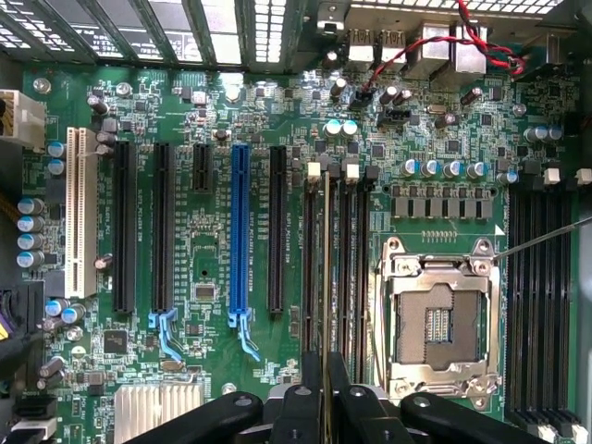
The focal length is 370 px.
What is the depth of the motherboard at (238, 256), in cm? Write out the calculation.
Actual size ≈ 31.2 cm
Endpoints: (20, 253), (570, 262)
Apparent size = √((570 − 20)² + (262 − 253)²) = 550 px
Depth = focal length × actual size / apparent size = 370 × 31.2 / 550 = 21.0 cm
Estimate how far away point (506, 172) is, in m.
0.219
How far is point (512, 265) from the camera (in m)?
0.219
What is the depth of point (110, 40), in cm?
17.5
